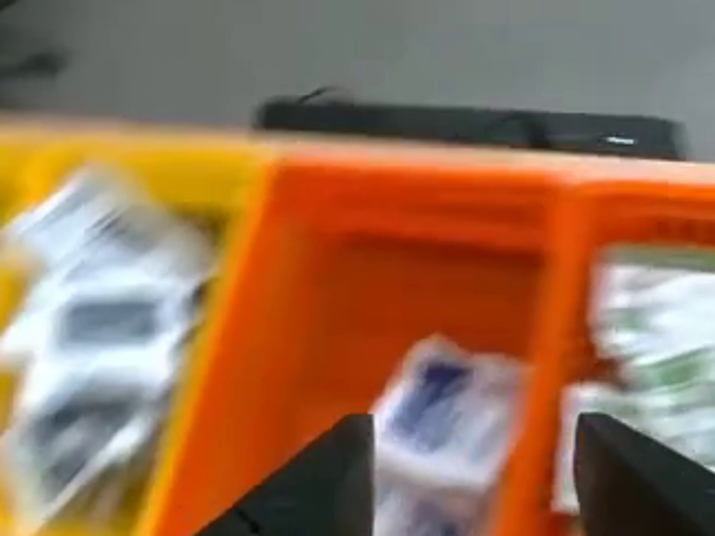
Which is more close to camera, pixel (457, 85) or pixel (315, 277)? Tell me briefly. Comparing pixel (457, 85) with pixel (315, 277), the nearer to the camera is pixel (315, 277).
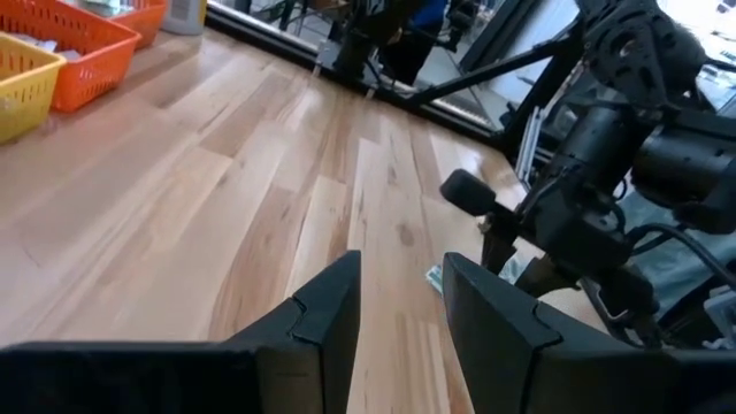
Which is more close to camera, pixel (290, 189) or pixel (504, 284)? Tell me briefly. Comparing pixel (290, 189) with pixel (504, 284), the nearer to the camera is pixel (504, 284).
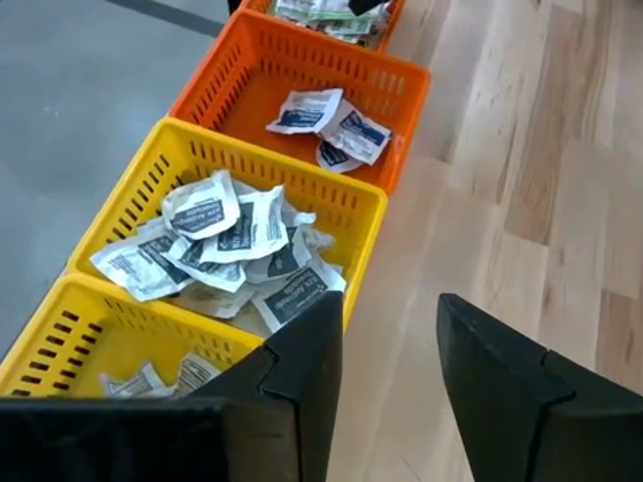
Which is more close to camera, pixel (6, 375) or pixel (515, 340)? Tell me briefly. Comparing pixel (6, 375) with pixel (515, 340), the nearer to the camera is pixel (515, 340).
